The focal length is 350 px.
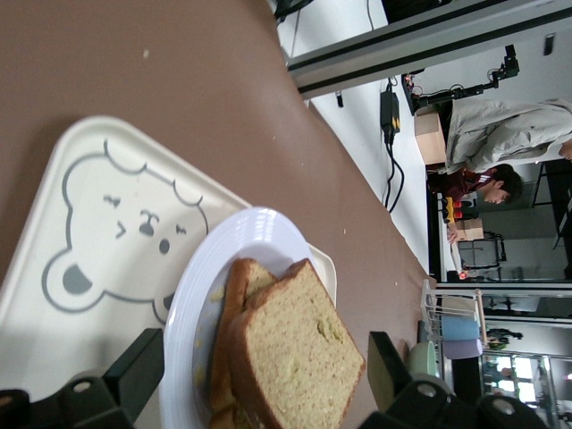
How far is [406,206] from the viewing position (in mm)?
1100

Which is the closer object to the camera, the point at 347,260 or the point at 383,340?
the point at 383,340

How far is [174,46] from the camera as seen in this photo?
27.1cm

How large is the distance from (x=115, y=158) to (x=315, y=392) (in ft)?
0.675

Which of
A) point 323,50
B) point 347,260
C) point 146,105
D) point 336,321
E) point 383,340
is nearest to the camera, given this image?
point 383,340

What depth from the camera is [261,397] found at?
8.09 inches

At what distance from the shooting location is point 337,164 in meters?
0.565

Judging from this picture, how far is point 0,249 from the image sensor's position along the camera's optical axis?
16.1cm

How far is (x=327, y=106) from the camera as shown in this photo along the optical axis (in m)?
0.568

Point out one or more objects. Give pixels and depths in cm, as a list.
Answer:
- plate [227, 251]: 25.9 cm
- tray [106, 179]: 20.9 cm

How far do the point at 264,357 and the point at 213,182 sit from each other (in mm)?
139

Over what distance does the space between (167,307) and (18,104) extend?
0.485ft

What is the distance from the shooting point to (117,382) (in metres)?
0.115

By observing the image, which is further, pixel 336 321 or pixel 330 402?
pixel 336 321

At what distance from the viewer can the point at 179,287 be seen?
207mm

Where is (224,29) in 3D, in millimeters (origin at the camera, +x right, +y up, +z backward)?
(-61, 181, -329)

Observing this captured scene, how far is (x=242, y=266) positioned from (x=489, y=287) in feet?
4.144

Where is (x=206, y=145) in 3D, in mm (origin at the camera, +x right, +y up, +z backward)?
(-70, 62, -294)
